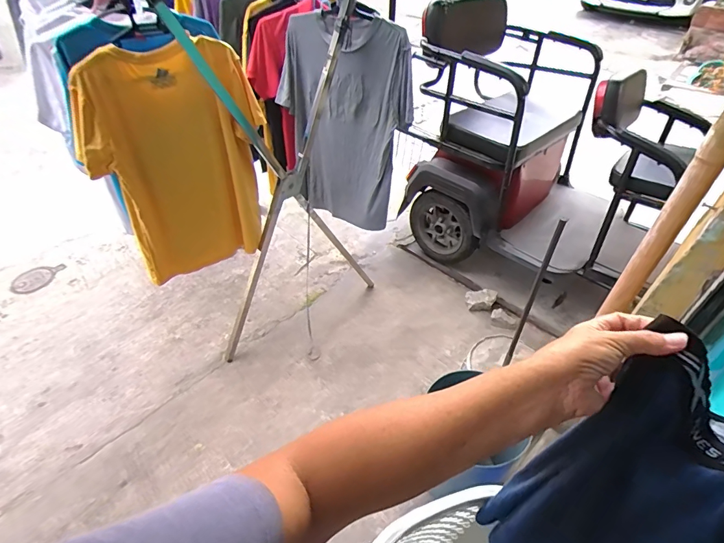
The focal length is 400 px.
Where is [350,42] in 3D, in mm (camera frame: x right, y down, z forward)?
(-31, -652, 1125)

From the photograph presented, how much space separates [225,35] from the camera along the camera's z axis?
4.169ft

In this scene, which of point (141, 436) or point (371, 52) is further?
point (141, 436)

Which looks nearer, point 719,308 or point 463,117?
point 719,308

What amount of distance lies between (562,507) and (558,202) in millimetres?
1954

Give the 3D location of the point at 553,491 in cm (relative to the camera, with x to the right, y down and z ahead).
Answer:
(19.8, 22.8, 40.9)

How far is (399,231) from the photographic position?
229.2cm

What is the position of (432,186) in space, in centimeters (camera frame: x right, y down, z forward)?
(34.1, -41.1, 190.7)

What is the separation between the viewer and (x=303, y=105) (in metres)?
1.318

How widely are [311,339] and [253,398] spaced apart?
35.5 centimetres

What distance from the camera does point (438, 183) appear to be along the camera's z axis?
1.870 metres

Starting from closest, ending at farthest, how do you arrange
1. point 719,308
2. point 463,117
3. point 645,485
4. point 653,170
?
point 645,485, point 719,308, point 653,170, point 463,117

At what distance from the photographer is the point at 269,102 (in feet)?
4.424

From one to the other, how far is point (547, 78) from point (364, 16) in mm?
1332

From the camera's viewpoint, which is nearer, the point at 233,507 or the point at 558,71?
the point at 233,507

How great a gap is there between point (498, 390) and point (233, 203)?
3.851 feet

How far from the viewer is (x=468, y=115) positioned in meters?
1.753

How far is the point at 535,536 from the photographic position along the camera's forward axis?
46.3 cm

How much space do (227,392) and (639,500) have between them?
1501mm

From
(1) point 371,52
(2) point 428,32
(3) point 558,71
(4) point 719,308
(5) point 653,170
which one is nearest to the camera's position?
(4) point 719,308

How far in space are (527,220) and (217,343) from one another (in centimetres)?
159.8

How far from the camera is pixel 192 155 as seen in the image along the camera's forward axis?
108.6 cm

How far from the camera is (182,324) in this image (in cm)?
188.5
